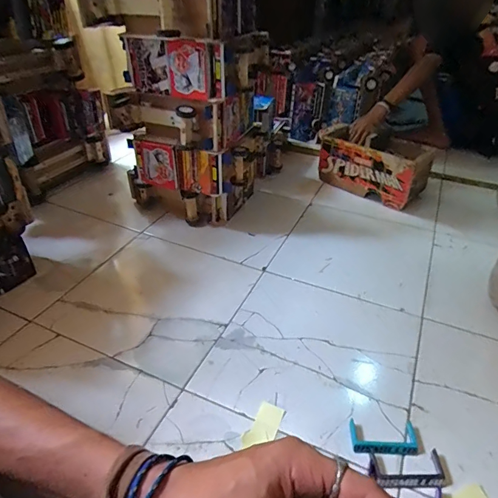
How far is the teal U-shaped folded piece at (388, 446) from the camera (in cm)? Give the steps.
Opposite edges: (350, 436), (417, 438)
Actual span ≈ 11.6 cm
Span in pixels = √((417 - 350)² + (438 - 436)²) = 67 px
Focal length ≈ 390 px
Depth = focal length × actual span / span in pixels = 390 × 11.6 / 67 = 67.5 cm
